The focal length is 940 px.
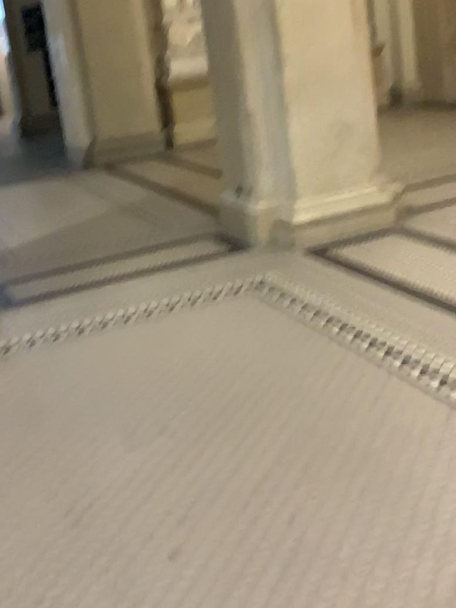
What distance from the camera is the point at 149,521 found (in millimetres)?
2946

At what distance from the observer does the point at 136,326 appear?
4682 mm

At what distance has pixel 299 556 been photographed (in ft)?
8.80

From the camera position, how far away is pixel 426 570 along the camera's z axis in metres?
2.57

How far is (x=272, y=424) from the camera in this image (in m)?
3.49

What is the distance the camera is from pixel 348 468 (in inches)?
123

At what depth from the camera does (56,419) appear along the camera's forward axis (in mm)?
3762

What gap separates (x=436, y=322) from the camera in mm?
4279

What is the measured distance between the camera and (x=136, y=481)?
3.20 m
